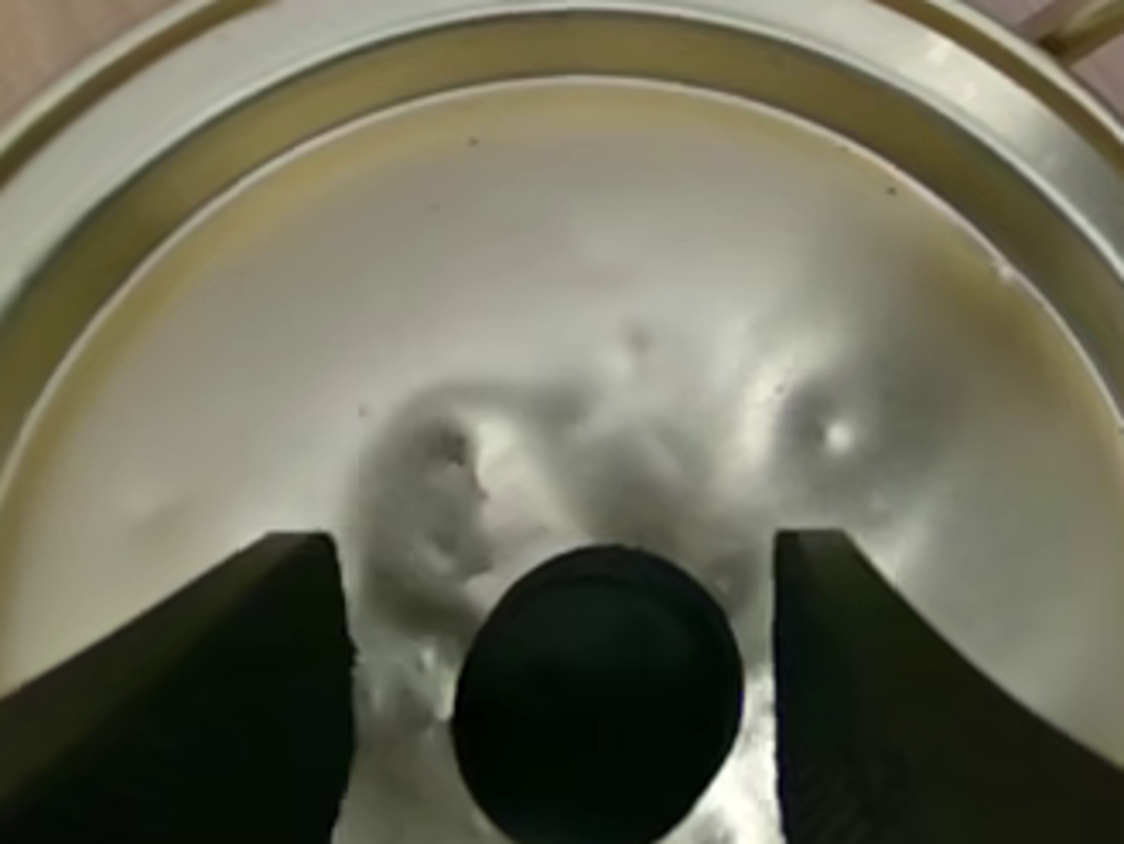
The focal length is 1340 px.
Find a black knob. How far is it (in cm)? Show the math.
Location: (599, 702)
Edge pixels: (483, 629), (711, 781)
Size in pixels = √((711 - 483)² + (781 - 629)²) = 274 px
True size ≈ 2.5 cm
Depth = focal length × true size / size in pixels = 1340 × 2.5 / 274 = 12.2 cm
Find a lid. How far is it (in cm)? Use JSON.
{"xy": [613, 257], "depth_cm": 15.3}
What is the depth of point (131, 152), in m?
0.145
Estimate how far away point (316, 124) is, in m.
0.153
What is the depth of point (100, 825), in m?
0.079
